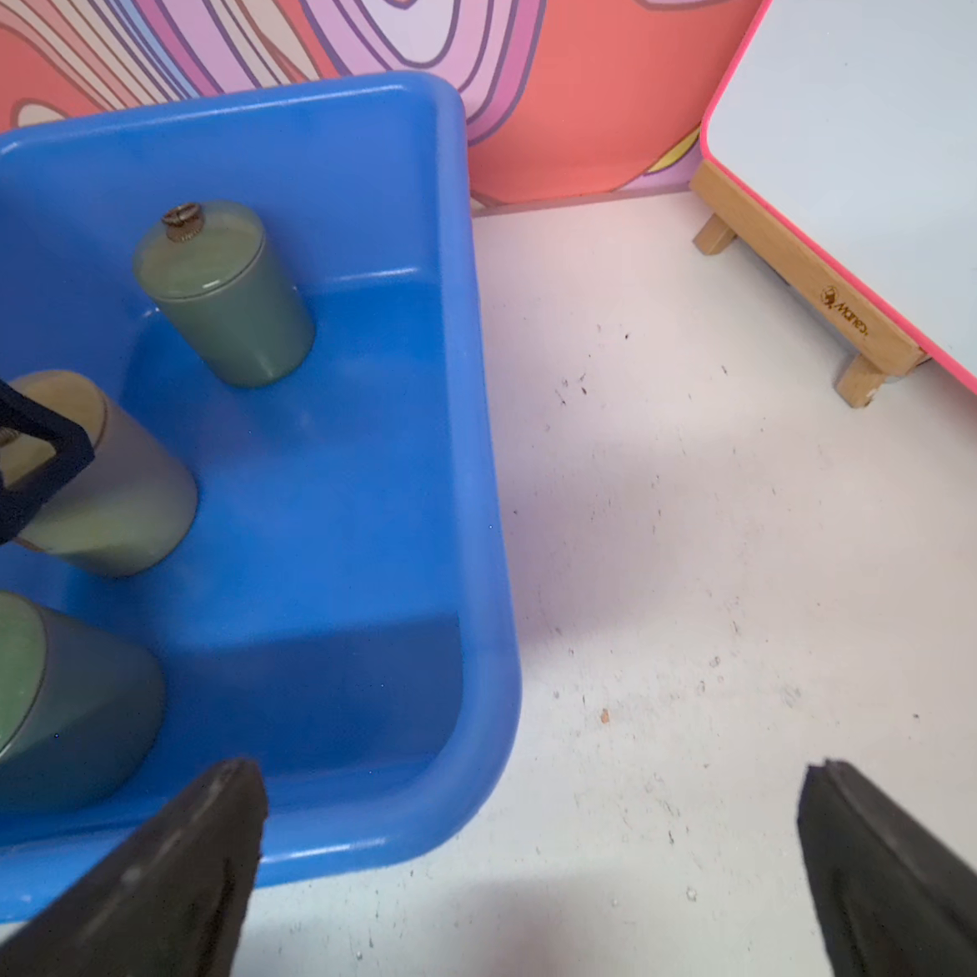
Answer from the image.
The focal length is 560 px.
- To get my fingers lined up with the canister at 4,708, which way and how far do I move sideways in millimeters?
- left by 211 millimetres
- find the forward offset of the canister at 4,708 from the fingertips along the tool axis
Give it in millimeters.
- roughly 94 millimetres
